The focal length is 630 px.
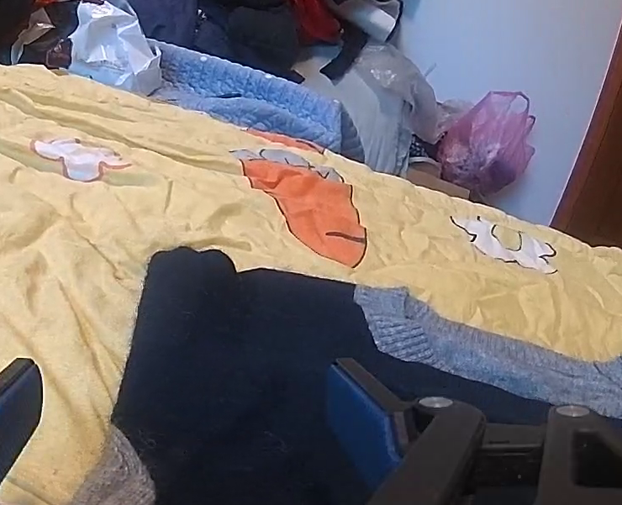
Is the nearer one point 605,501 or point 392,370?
point 605,501

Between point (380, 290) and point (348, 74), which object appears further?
point (348, 74)

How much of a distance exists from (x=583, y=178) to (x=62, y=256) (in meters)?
2.241

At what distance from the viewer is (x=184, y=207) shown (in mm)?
362

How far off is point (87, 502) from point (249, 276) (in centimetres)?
17.3

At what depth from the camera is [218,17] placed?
4.781 feet

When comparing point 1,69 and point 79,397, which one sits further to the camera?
point 1,69

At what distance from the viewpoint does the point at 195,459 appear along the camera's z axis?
170 millimetres

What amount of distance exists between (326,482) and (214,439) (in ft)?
0.118

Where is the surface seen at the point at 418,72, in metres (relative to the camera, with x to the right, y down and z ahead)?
(0.327, -0.518, 1.782)

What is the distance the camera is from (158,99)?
72.1 cm

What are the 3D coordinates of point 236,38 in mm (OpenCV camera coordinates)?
(-171, -525, 1474)

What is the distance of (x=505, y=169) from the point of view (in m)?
1.984

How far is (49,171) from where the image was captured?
343 millimetres

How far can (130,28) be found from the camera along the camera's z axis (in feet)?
2.251

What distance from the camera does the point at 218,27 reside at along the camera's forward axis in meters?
1.461

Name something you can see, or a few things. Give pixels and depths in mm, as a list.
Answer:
- pale blue-grey ribbed collar (510, 357): 320 mm
- navy knit sweater (242, 357): 229 mm

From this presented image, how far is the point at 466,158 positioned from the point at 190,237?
1716 mm
